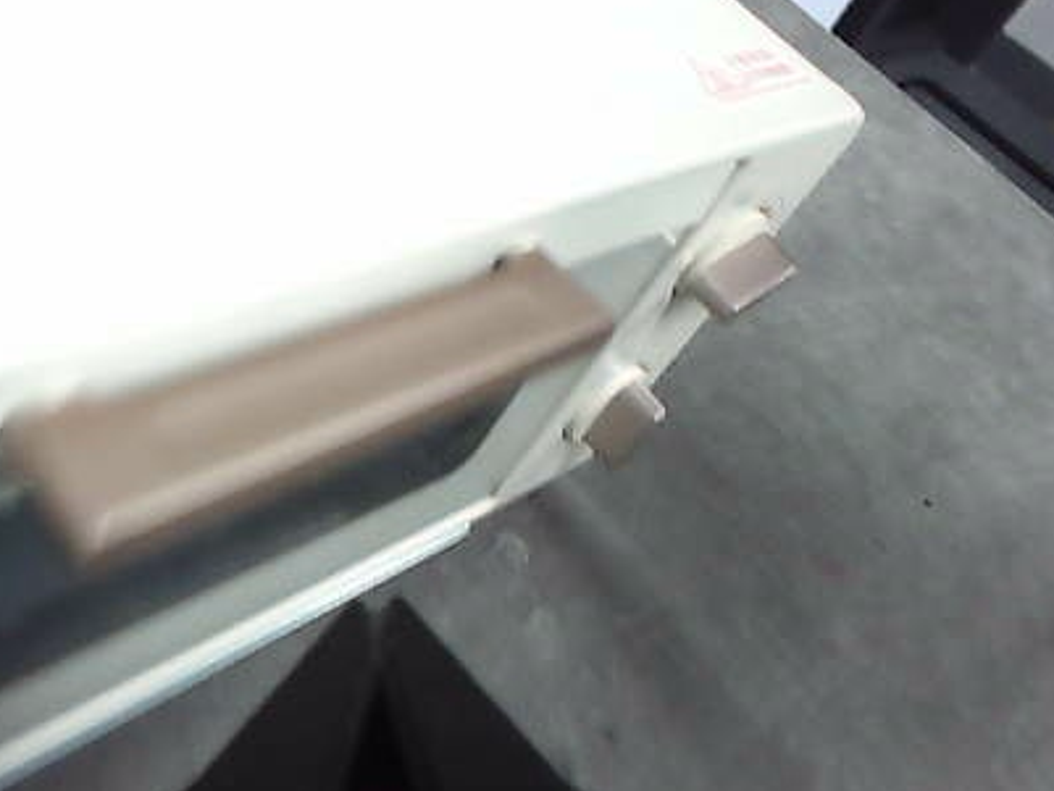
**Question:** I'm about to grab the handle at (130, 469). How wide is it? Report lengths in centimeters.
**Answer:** 2.6 centimetres

